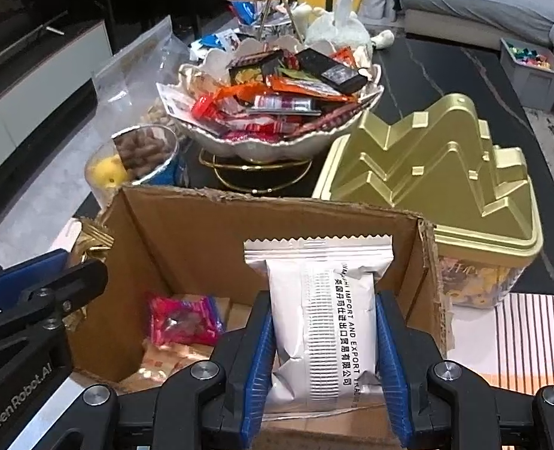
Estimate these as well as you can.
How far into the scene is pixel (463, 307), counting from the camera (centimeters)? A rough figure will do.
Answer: 34
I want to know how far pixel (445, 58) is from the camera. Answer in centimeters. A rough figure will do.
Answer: 73
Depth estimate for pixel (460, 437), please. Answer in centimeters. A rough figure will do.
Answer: 5
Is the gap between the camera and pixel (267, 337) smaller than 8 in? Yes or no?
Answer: Yes.
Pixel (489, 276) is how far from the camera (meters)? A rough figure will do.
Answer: 0.29
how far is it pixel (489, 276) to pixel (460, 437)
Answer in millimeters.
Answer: 285
